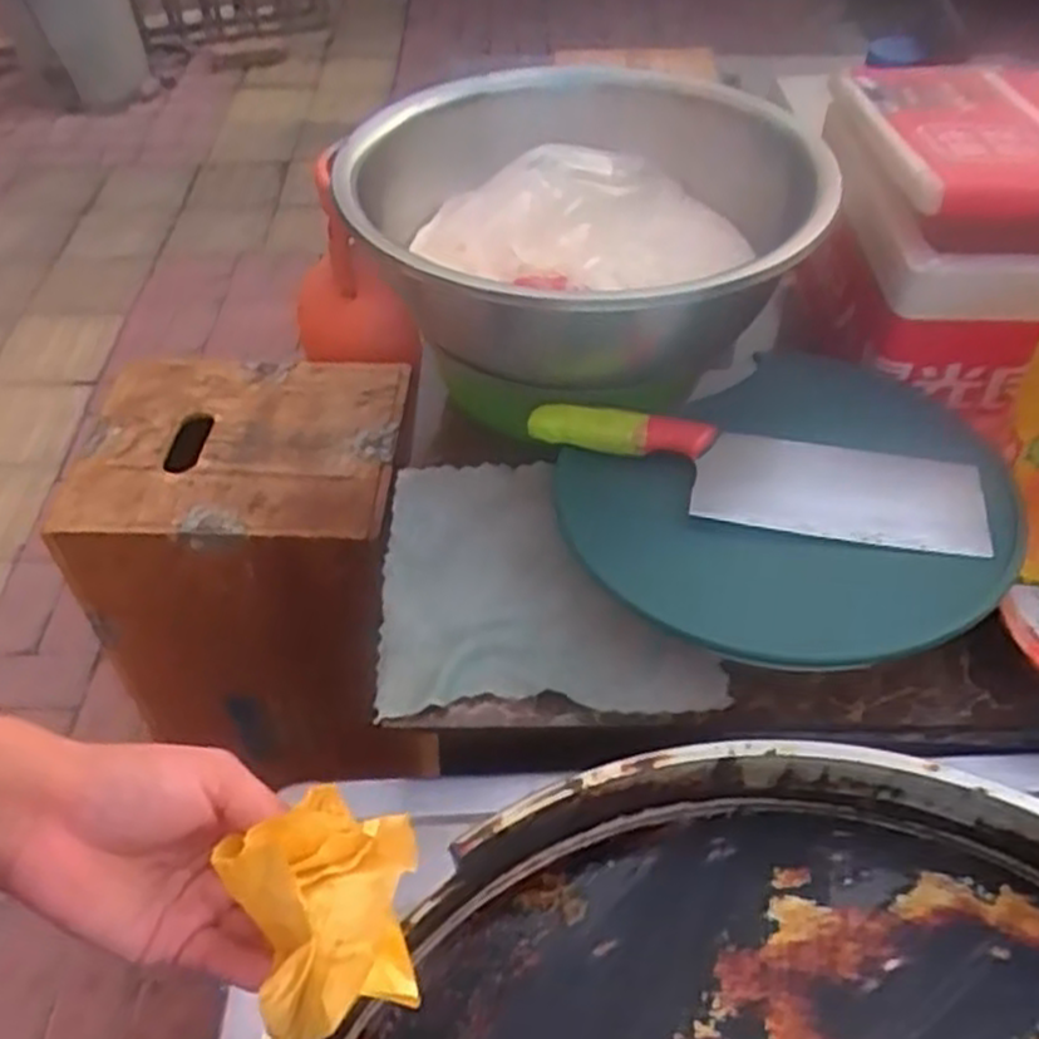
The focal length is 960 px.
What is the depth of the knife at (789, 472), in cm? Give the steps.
Edges: (528, 435), (986, 509)
True span parallel to the image plane ≈ 31.0 cm
Span in pixels = √((986 - 528)² + (509 - 435)²) = 464 px
Depth = focal length · true span / span in pixels = 960 · 31.0 / 464 = 64.1 cm
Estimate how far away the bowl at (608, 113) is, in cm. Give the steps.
Edges: (334, 203), (841, 203)
True span parallel to the image plane ≈ 39.8 cm
Span in pixels = 841 - 334 = 507 px
Depth = focal length · true span / span in pixels = 960 · 39.8 / 507 = 75.4 cm
